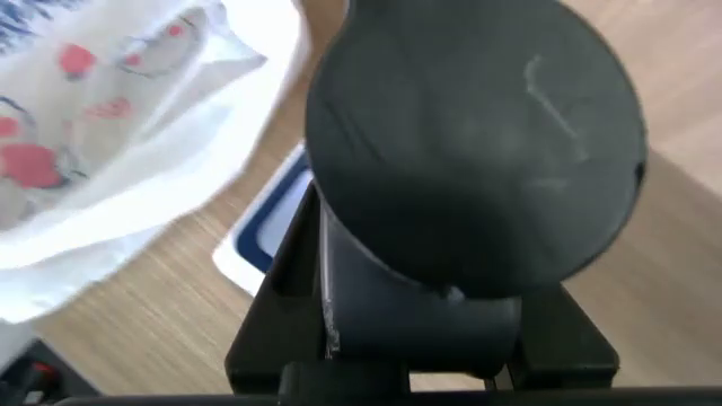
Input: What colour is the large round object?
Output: The large round object is black.
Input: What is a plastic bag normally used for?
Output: It is used for carrying or storing things.
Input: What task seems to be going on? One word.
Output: Grasping
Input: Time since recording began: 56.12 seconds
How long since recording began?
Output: It has been 56.12 seconds since recording began.
Input: Now find how far the spot at pixel (x=646, y=67) is from the spot at pixel (x=542, y=370). Report lengths in centimetres. Number only.
Output: 30.7
